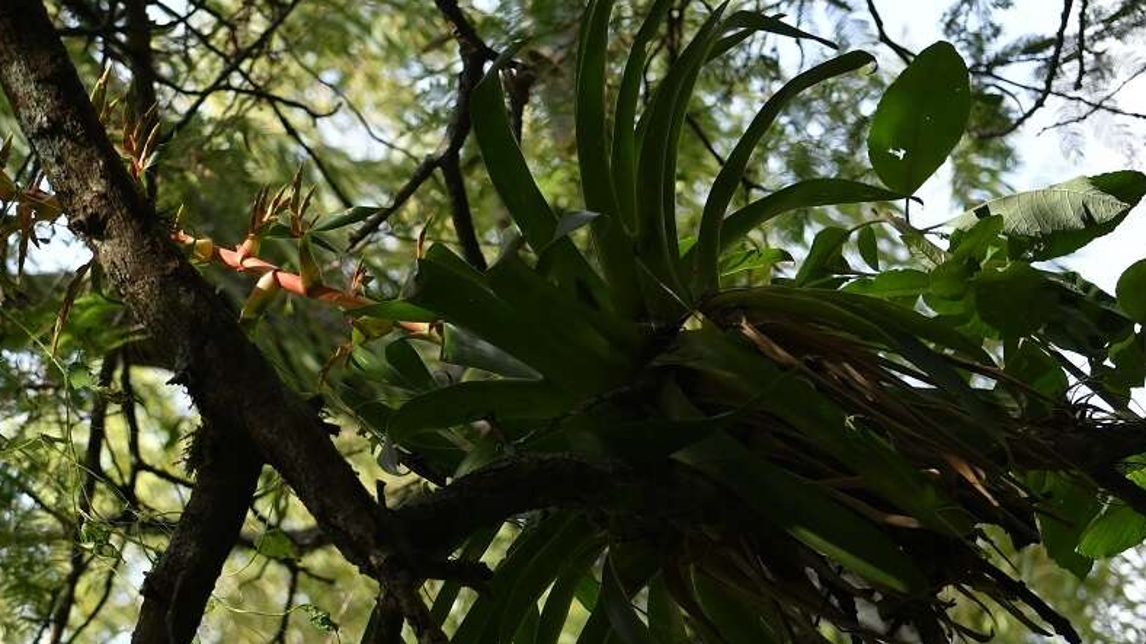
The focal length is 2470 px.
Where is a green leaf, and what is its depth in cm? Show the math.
Location: (745, 157)
Endpoints: (697, 285), (844, 53)
Span in the image = sqrt((844 - 697)**2 + (285 - 53)**2) = 275 px
True span ~ 23.3 cm
Distance = focal length * true span / span in the image = 2470 * 23.3 / 275 = 209.3 cm
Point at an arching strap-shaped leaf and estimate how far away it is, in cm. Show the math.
Location: (665, 151)
Endpoints: (650, 268), (720, 3)
Span in the image = sqrt((720 - 650)**2 + (268 - 3)**2) = 274 px
True span ~ 23.2 cm
Distance = focal length * true span / span in the image = 2470 * 23.2 / 274 = 209.1 cm
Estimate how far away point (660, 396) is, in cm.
202.0
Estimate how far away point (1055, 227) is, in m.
2.124
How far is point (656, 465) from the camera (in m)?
1.941
